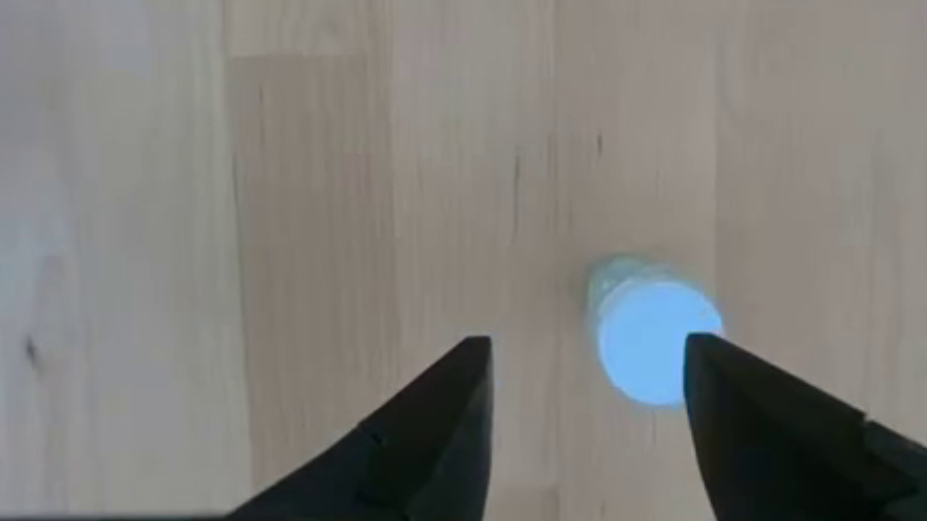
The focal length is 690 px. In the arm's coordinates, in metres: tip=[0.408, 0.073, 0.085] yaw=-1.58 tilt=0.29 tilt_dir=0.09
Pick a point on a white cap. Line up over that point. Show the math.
White cap: at (656, 339)
Where the gripper would land: (588, 328)
Gap right in the picture ~ 0.014 m
Gap up in the picture ~ -0.002 m
Picture right, in the arm's axes = (cos(yaw), sin(yaw)) = (cos(-1.58), sin(-1.58)) = (-0.009, -1.000)
Picture up, in the arm's axes = (-sin(yaw), cos(yaw)) = (1.000, -0.009)
Move = gap right * picture right + gap up * picture up = 0.014 * (-0.009, -1.000) + (-0.002) * (1.000, -0.009) = (-0.002, -0.014) m
New position = tip + move = (0.408, 0.073) + (-0.002, -0.014) = (0.406, 0.059) m
Length of the move = sqrt((-0.002)**2 + (-0.014)**2) = 0.014 m
Already lined up (within 0.02 m)? 0.014 < 0.02, so yes
